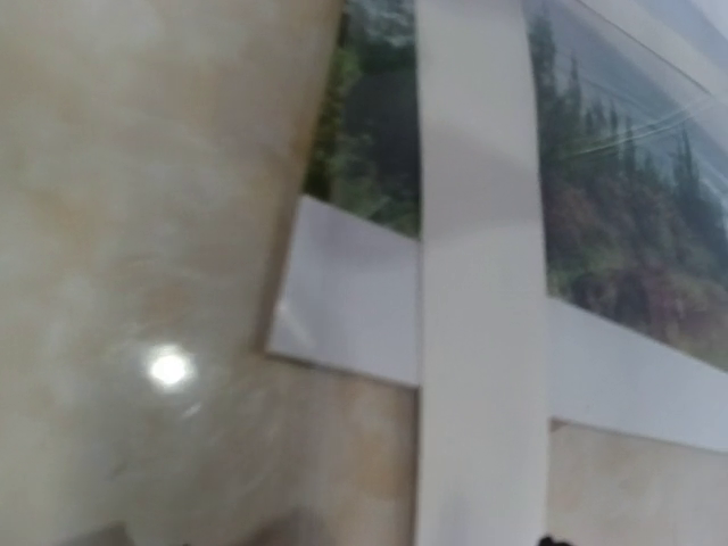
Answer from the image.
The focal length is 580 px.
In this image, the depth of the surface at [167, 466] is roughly 11 cm.
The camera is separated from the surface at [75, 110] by 11 cm.
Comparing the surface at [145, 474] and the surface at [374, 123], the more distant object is the surface at [374, 123].
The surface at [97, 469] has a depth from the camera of 10 cm.
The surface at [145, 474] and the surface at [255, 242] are 6 cm apart.
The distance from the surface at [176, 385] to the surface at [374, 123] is 8 cm.
